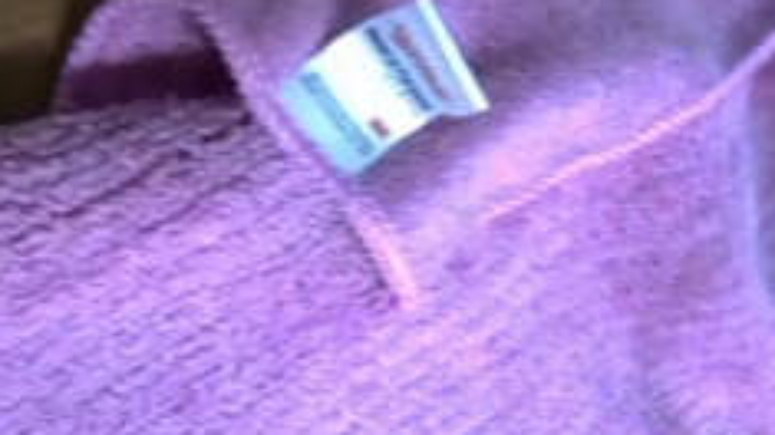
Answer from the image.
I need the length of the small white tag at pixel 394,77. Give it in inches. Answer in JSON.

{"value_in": 1.1}

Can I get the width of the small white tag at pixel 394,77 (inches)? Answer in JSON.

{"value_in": 0.8}

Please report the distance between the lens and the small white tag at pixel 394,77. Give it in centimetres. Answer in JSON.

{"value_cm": 17.9}

